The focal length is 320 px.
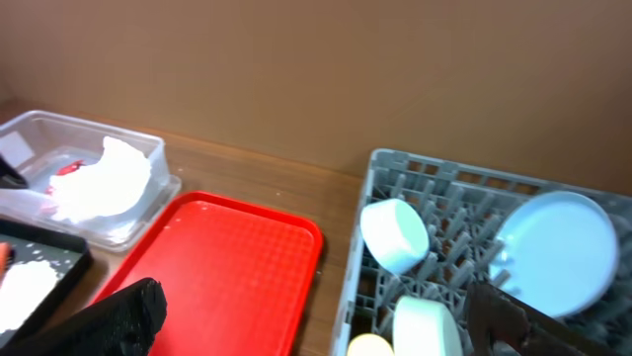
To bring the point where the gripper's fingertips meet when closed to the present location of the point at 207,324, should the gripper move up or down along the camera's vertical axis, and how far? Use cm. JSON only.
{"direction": "down", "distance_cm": 18.0}

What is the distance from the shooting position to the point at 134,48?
65.0cm

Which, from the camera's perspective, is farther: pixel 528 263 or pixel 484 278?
pixel 484 278

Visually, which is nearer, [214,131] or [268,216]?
[268,216]

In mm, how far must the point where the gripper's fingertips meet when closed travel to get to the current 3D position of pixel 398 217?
396

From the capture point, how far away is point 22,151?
63.3 centimetres

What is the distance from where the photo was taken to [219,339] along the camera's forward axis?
0.451 m

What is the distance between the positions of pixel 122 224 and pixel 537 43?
28.30 inches

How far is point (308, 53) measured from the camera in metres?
0.558

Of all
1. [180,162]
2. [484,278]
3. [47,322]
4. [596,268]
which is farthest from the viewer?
[180,162]

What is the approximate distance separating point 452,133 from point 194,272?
1.681 feet

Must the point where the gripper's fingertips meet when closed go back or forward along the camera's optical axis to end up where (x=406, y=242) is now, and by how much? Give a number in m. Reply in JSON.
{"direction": "forward", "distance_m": 0.357}

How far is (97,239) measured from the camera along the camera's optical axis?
55.1 centimetres

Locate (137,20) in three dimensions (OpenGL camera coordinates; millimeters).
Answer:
(-332, 298, -603)

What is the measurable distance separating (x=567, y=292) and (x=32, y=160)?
0.953 meters

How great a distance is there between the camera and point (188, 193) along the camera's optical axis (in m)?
0.622

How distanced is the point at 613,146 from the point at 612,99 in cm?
9.3

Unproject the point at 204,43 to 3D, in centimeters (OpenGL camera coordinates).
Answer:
(-20.2, 25.1, -59.7)

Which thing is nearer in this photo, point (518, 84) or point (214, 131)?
point (518, 84)

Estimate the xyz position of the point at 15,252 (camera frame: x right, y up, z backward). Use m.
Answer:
(-0.494, -0.125, -0.527)

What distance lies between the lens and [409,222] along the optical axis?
48.5cm

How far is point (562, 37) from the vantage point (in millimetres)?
442

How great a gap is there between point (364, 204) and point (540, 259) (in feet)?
0.877

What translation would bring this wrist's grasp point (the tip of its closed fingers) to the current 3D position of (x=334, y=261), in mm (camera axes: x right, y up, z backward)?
(37, -111, -461)

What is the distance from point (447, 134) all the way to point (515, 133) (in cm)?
11.1

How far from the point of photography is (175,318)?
0.467 m

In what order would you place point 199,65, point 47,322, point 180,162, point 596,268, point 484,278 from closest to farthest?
point 596,268 < point 47,322 < point 484,278 < point 199,65 < point 180,162
